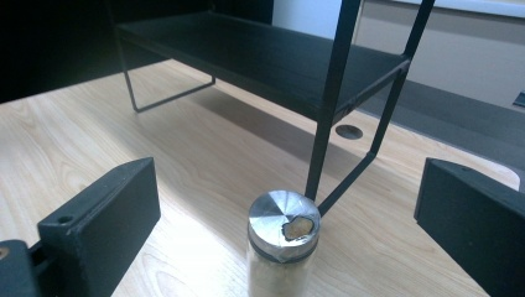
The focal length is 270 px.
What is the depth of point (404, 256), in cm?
35.3
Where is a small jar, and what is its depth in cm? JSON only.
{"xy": [285, 217], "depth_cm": 23.5}
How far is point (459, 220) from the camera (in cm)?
7.7
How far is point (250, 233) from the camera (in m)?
0.236
